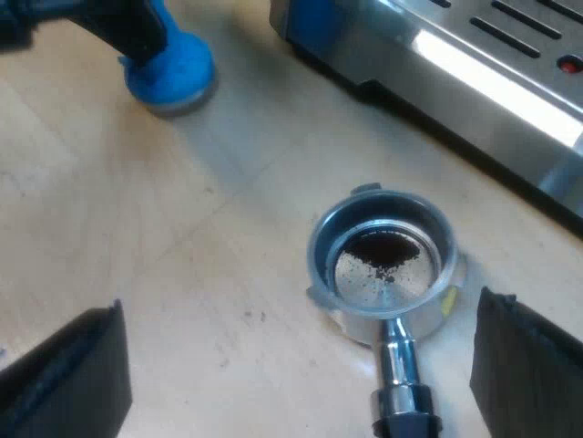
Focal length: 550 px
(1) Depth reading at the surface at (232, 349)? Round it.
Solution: 0.25 meters
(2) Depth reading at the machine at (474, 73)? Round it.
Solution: 0.25 meters
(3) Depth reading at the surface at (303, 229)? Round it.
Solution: 0.28 meters
